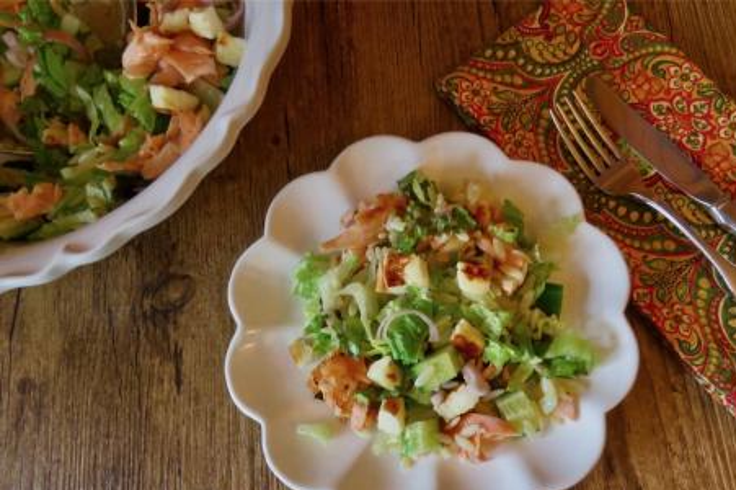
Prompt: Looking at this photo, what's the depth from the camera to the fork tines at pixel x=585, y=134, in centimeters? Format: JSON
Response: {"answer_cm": 53.3}

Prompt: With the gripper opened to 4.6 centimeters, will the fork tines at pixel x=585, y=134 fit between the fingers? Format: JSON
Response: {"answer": true}

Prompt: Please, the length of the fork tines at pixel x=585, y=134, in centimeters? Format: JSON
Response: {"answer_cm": 4.5}

